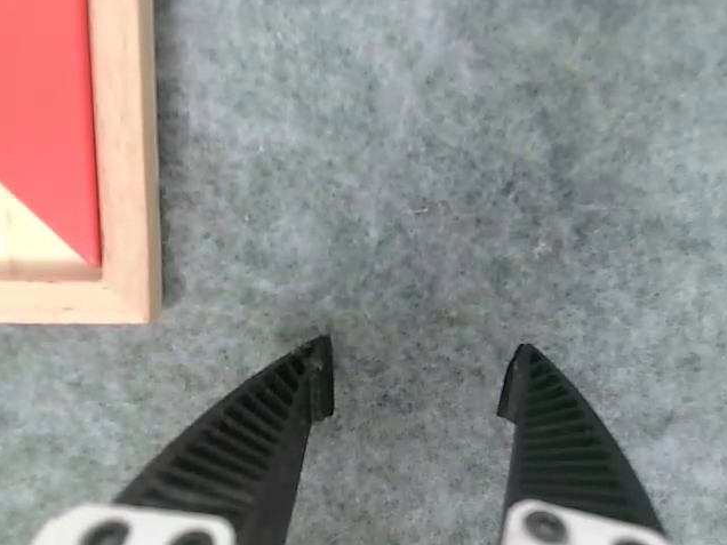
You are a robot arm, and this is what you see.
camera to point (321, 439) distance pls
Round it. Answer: 5 inches.
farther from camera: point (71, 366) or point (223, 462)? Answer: Point (71, 366).
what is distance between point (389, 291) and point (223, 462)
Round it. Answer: 2 inches.
